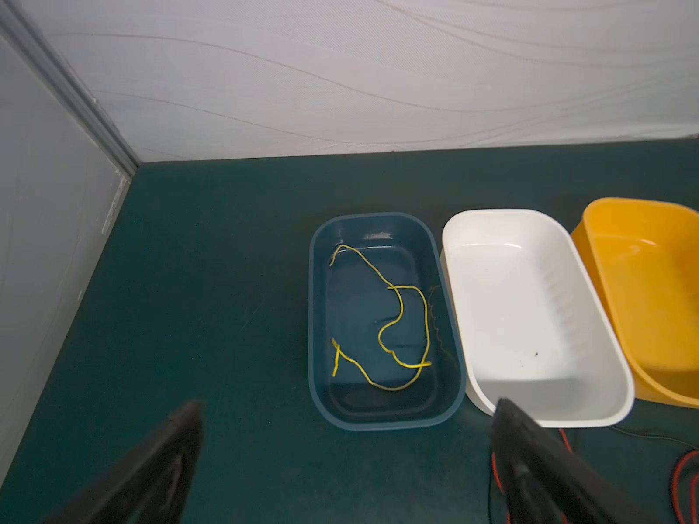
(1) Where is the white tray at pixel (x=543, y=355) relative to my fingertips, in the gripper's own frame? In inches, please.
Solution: right 10.0 inches; down 7.3 inches; forward 8.3 inches
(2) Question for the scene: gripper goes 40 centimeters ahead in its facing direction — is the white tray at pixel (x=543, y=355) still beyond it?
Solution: no
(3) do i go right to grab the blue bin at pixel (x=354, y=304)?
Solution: yes
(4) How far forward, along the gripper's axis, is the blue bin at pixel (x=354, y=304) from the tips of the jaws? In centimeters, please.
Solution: approx. 27.7 centimeters
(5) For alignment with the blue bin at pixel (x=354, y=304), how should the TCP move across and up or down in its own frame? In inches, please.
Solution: right 0.7 inches; down 6.2 inches
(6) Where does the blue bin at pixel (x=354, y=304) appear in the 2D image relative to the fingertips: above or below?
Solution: above
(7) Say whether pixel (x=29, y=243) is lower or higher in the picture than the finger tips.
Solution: higher
